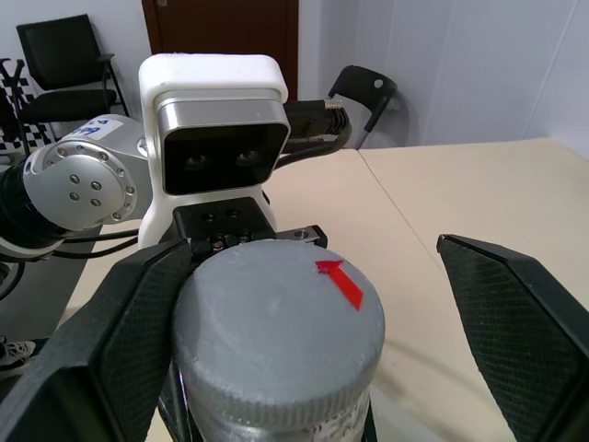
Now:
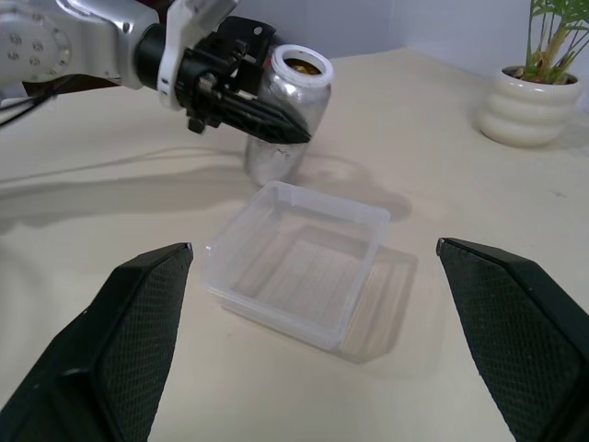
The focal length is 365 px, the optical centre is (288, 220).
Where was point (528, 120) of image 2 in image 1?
out of view
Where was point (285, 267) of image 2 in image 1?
out of view
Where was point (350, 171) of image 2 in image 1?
hidden
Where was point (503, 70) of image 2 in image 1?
out of view
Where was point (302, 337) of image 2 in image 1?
out of view
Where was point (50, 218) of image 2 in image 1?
hidden
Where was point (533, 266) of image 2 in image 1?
on the gripper
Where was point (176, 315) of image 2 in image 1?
on the gripper
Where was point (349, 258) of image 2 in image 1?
out of view
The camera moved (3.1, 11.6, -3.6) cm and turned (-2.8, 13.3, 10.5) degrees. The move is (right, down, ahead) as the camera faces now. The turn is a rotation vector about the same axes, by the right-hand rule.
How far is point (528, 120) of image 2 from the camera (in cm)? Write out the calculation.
Same point in image 1: out of view, so can't triangulate
Depth: about 45.9 cm
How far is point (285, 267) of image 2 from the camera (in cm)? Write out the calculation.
Same point in image 1: out of view, so can't triangulate
Depth: about 30.2 cm
